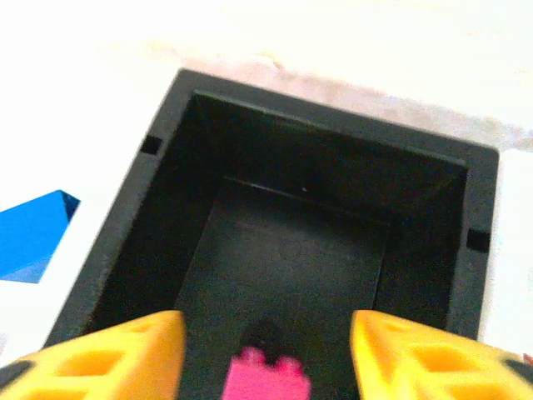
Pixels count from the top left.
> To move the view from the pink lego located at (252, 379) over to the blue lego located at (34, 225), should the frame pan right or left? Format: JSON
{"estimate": "left"}
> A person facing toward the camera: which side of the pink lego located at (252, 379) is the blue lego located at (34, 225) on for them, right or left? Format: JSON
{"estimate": "right"}
